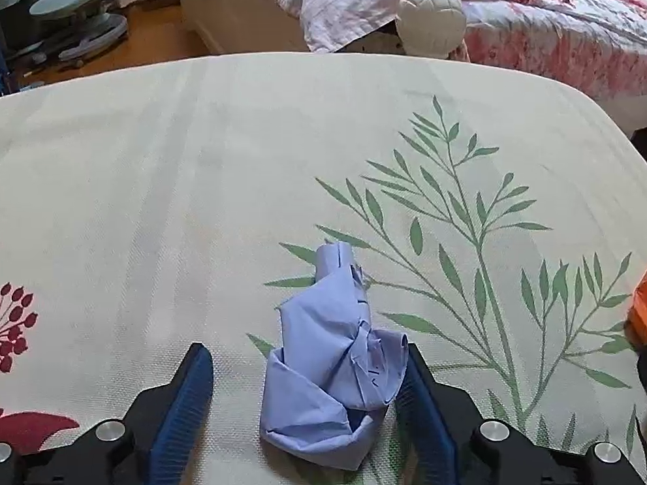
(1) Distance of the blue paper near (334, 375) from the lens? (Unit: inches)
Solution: 4in.
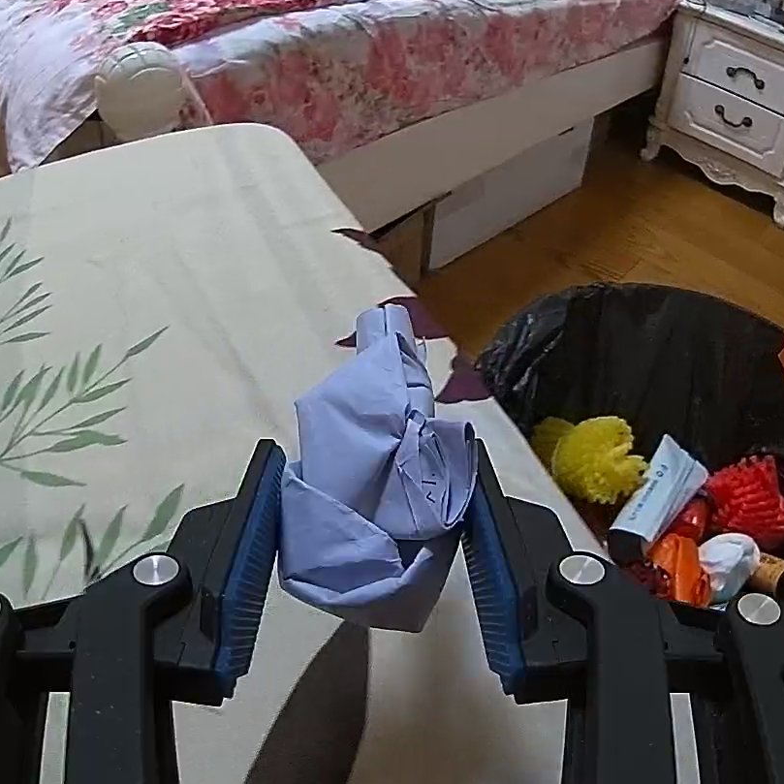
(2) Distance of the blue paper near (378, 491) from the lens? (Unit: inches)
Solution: 4in.
